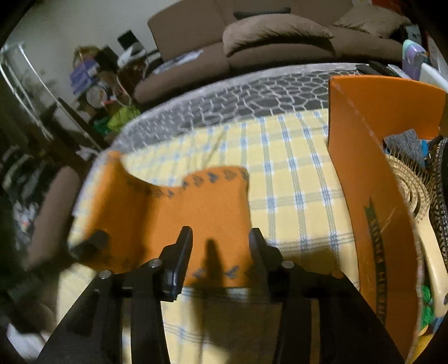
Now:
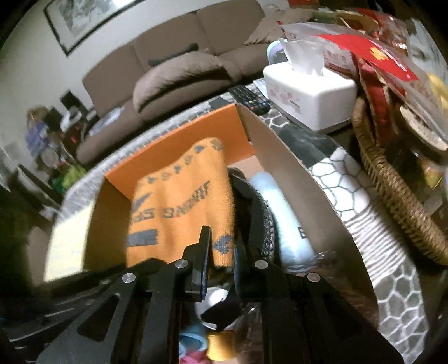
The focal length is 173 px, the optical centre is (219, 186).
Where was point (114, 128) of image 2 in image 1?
[189, 69]
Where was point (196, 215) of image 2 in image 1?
out of view
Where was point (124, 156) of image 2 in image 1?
[245, 84]
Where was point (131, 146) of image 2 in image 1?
[254, 77]
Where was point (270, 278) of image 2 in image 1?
on the gripper
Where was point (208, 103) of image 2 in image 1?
[349, 65]
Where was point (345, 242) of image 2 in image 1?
on the gripper
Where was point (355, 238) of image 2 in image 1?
out of view
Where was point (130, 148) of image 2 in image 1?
[252, 78]
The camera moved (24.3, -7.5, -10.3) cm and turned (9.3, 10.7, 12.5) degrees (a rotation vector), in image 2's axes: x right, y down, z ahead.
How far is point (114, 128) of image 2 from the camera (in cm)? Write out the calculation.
Match in image 1: (189, 69)
Lens distortion: too large to triangulate
Depth by eye ≈ 86.0 cm
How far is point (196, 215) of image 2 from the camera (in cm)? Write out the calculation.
Match in image 1: out of view, so can't triangulate
Depth by eye ≈ 13.5 cm
